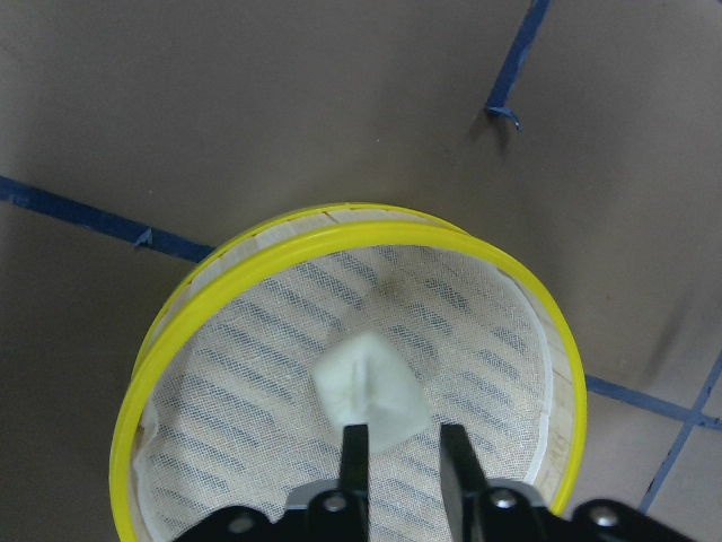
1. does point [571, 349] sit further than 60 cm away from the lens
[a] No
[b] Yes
a
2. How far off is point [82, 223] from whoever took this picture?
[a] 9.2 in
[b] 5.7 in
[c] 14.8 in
a
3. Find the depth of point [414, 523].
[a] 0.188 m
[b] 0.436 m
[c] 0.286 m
c
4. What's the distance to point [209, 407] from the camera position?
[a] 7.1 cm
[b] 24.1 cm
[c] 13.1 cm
b
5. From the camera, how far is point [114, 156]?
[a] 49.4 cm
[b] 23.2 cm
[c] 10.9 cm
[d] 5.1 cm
b
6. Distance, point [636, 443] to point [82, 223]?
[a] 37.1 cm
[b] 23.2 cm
a
